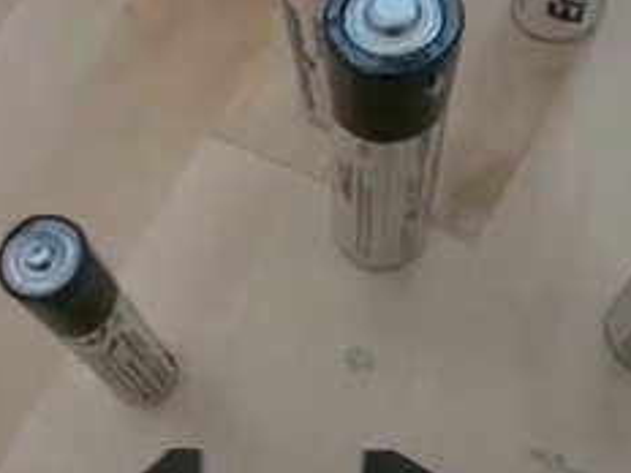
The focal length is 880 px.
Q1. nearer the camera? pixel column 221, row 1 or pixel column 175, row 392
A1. Comparing pixel column 221, row 1 with pixel column 175, row 392, the nearer to the camera is pixel column 175, row 392.

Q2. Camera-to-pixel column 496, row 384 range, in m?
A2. Pixel column 496, row 384 has a depth from the camera of 0.128 metres.

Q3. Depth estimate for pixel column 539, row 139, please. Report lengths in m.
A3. Pixel column 539, row 139 sits 0.145 metres from the camera.

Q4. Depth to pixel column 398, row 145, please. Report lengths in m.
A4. The distance from the camera to pixel column 398, row 145 is 0.104 metres.

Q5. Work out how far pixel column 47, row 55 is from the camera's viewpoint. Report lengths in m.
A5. Pixel column 47, row 55 appears at a camera distance of 0.162 metres.

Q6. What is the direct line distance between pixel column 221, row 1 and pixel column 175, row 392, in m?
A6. Pixel column 175, row 392 lies at a distance from pixel column 221, row 1 of about 0.073 metres.

